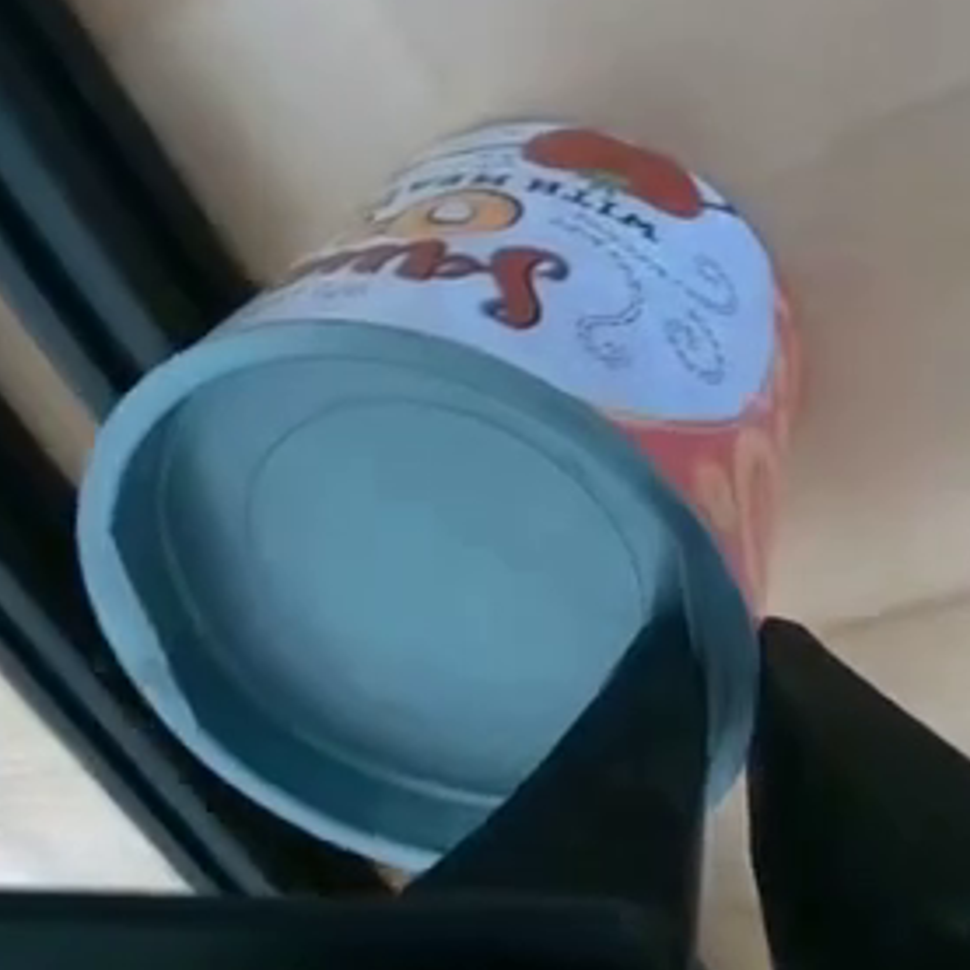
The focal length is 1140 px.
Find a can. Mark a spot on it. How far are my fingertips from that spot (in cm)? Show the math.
Where the fingertips would meet: at (714, 672), depth ≈ 11.0 cm
Can: at (439, 467), depth ≈ 11.2 cm
Forward = object depth - fingertip depth = 11.2 - 11.0 = 0.2 cm
Right of the fingertips ≈ -2.7 cm
Down from the fingertips ≈ -2.0 cm
Distance = sqrt(forward^2 + right^2 + down^2) = sqrt(0.2^2 + (-2.7)^2 + (-2.0)^2) = 3.4 cm
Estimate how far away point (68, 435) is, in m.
0.18
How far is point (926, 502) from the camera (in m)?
0.15
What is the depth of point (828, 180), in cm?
12.9
